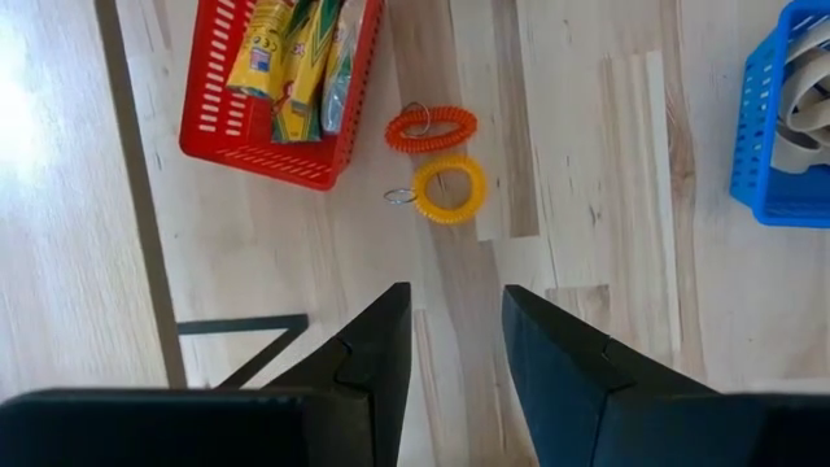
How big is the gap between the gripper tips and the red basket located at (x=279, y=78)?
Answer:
9 inches
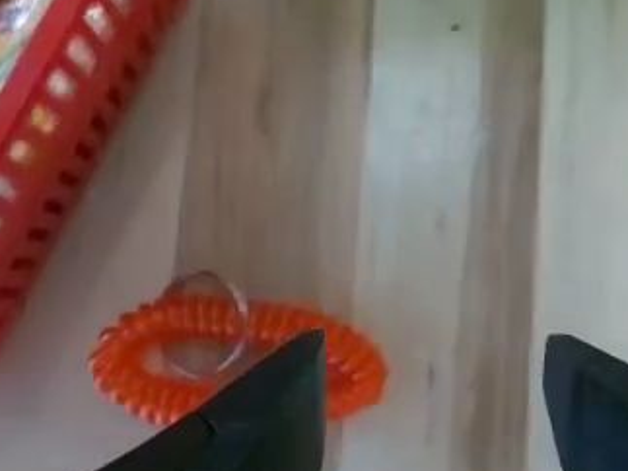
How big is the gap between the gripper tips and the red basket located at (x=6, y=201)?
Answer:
3 inches
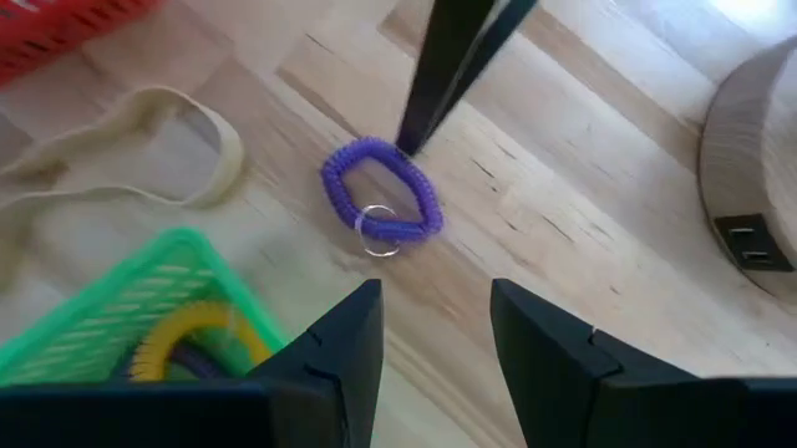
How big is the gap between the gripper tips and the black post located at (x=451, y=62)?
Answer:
2 inches
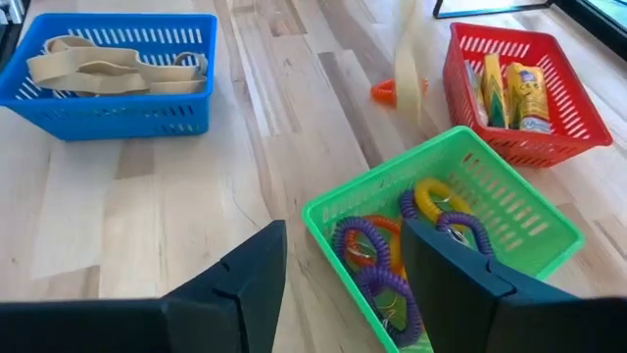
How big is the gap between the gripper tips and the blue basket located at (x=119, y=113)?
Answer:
9 inches
